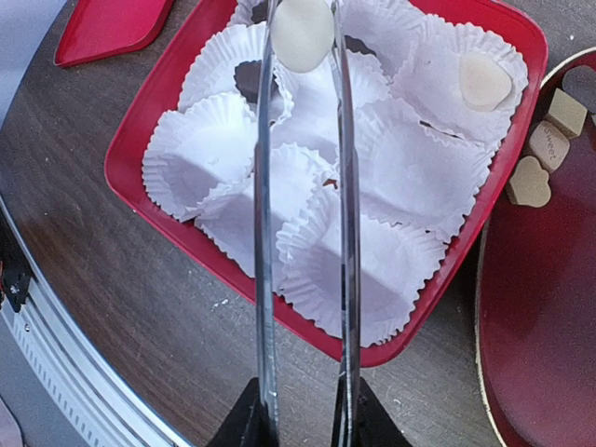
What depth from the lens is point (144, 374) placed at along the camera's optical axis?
0.210 metres

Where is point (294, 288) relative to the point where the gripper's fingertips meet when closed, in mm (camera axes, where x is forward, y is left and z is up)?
(66, 6, 21)

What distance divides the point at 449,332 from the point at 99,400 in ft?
0.991

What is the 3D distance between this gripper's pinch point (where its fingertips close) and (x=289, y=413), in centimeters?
11.3

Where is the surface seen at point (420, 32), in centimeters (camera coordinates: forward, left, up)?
(14.9, -6.7, 10.7)

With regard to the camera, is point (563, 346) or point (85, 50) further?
point (85, 50)

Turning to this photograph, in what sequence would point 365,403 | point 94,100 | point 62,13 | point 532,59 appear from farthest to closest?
1. point 62,13
2. point 94,100
3. point 532,59
4. point 365,403

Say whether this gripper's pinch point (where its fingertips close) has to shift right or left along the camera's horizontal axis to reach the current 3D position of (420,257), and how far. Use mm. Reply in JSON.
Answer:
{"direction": "right", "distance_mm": 56}

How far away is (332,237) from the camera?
0.173 metres

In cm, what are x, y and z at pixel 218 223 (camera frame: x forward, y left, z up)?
(18.8, 5.1, -0.2)

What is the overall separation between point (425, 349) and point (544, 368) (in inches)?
3.19

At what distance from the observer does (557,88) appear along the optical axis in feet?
0.438

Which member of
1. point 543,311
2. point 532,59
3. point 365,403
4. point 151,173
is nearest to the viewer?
point 365,403

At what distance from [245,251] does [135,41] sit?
9.12 inches

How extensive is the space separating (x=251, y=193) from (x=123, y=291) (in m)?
0.136

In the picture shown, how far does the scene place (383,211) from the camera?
0.161 meters

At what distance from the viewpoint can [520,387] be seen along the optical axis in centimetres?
14.0

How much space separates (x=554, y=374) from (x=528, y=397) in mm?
21

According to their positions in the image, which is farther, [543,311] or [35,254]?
[35,254]

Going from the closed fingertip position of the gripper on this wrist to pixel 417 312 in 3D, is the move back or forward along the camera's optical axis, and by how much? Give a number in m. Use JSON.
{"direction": "forward", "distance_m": 0.031}

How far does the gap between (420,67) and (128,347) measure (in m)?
0.287

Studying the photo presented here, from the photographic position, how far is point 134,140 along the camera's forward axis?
0.167 m

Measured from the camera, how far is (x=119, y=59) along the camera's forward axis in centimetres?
24.1

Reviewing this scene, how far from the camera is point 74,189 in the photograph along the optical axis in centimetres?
24.4

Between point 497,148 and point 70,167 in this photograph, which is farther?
point 70,167

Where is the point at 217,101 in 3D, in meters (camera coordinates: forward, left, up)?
(0.173, 0.050, 0.071)

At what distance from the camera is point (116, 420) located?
0.216m
